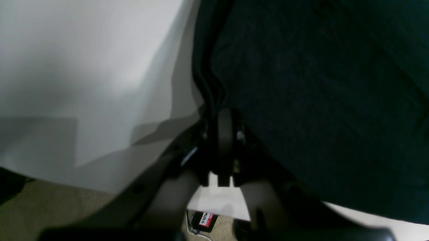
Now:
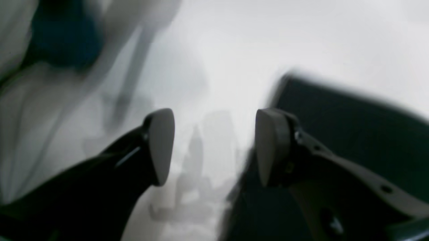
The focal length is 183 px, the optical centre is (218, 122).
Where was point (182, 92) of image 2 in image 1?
out of view
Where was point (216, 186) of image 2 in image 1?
out of view
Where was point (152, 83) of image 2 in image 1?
out of view
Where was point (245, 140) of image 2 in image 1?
out of view
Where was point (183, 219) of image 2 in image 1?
out of view
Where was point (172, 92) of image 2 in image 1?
out of view
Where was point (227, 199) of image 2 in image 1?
out of view
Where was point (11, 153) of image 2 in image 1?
out of view
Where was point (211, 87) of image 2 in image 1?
out of view
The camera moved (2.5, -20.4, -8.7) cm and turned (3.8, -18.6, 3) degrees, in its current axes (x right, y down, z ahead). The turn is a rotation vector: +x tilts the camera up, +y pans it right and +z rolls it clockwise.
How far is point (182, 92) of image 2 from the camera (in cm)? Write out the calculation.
In image 1: out of view, so can't triangulate
Depth ≈ 17.7 cm
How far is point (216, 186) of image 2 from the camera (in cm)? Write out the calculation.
In image 1: out of view, so can't triangulate
Depth ≈ 18.1 cm
